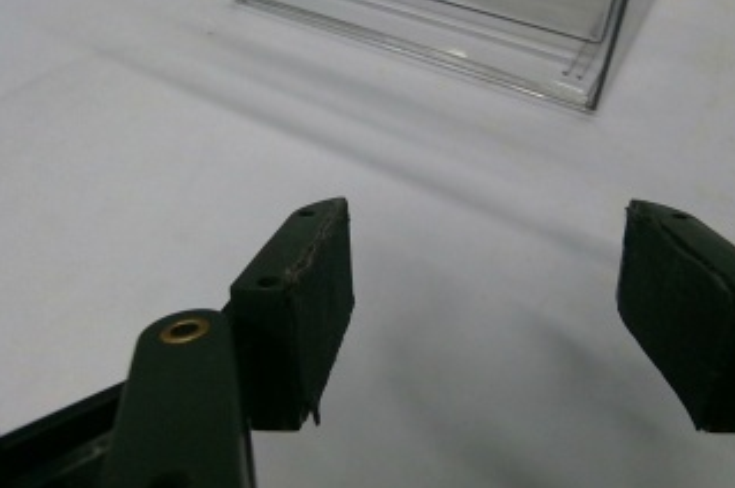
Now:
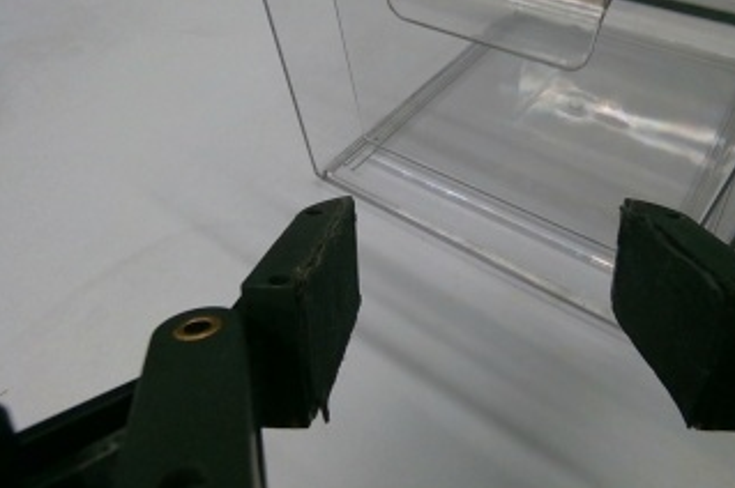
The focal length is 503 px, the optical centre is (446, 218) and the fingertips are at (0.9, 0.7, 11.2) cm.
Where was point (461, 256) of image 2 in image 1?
[387, 55]
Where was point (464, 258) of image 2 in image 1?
[389, 56]
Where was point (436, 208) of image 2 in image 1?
[363, 15]
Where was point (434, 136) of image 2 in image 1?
out of view
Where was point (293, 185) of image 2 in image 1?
[206, 9]
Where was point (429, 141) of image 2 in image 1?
out of view
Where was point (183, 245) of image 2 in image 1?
[87, 69]
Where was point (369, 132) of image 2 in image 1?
out of view
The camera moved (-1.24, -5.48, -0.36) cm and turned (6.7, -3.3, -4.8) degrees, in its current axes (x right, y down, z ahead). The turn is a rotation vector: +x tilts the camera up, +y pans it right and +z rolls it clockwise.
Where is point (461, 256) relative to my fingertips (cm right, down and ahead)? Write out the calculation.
Match in image 1: (387, 55)
Lens distortion: small
With the camera's turn undone = (387, 55) rotated by (-6.7, 3.3, 4.8) degrees = (428, 115)
Shift in y = 115 - 256 = -141 px
Pixels from centre = 115 - 218 = -103 px
Depth = (focal length × move down - pixels from centre × move ahead) / shift = (503 × (-5.48) - (-103) × (-0.36)) / (-141) = (-2756.44 - 37.08) / (-141) = -2793.52 / (-141) = 19.8 cm
Right of the camera = (x - centre x) × depth / focal length = (461 - 446) × 19.8 / 503 = 0.6 cm
Down from the camera = (y - centre y) × depth / focal length = (256 - 218) × 19.8 / 503 = 1.5 cm
Offset = (right, down, depth) - fingertips = (0.6, 1.5, 19.8) - (0.9, 0.7, 11.2) = (-0.3, 0.8, 8.6) cm
Would closing now pinch that exact spot? no
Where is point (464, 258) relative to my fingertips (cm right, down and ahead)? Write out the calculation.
Match in image 1: (389, 56)
Lens distortion: small
With the camera's turn undone = (389, 56) rotated by (-6.7, 3.3, 4.8) degrees = (430, 116)
Shift in y = 116 - 258 = -142 px
Pixels from centre = 116 - 218 = -102 px
Depth = (focal length × move down - pixels from centre × move ahead) / shift = (503 × (-5.48) - (-102) × (-0.36)) / (-142) = (-2756.44 - 36.72) / (-142) = -2793.16 / (-142) = 19.7 cm
Right of the camera = (x - centre x) × depth / focal length = (464 - 446) × 19.7 / 503 = 0.7 cm
Down from the camera = (y - centre y) × depth / focal length = (258 - 218) × 19.7 / 503 = 1.6 cm
Offset = (right, down, depth) - fingertips = (0.7, 1.6, 19.7) - (0.9, 0.7, 11.2) = (-0.2, 0.9, 8.5) cm
Would closing now pinch that exact spot? no
